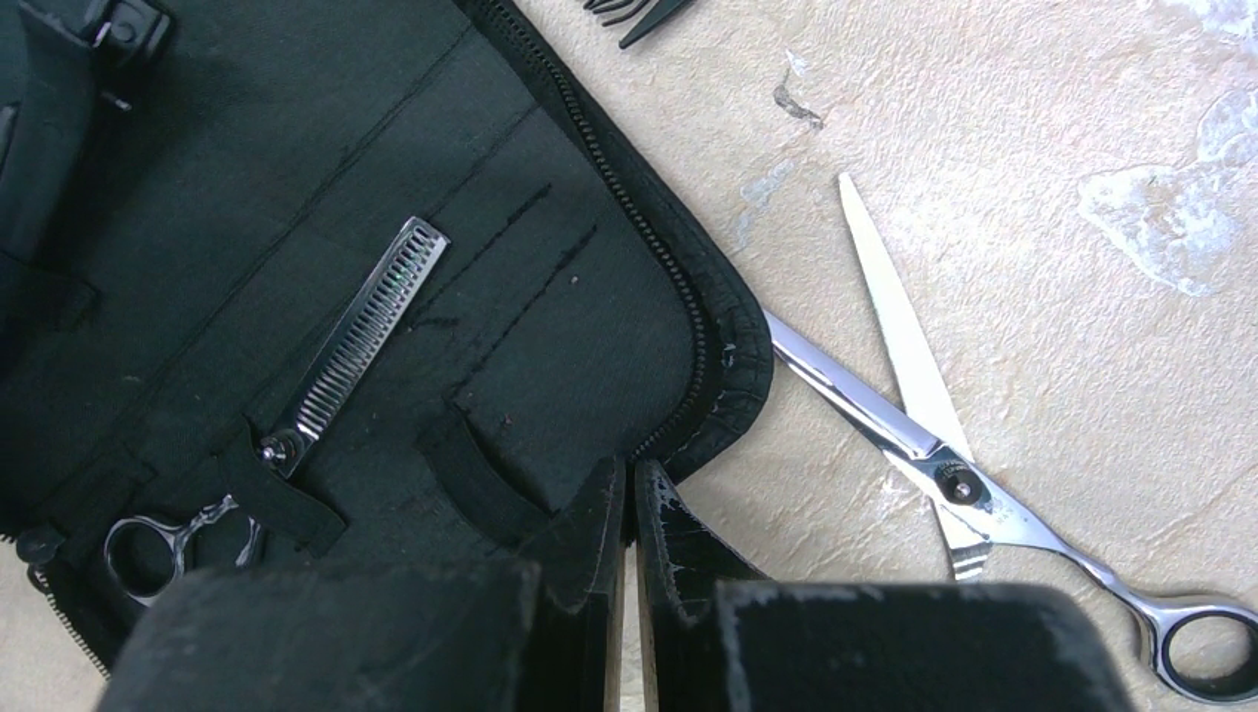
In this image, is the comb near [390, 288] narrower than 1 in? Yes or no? Yes
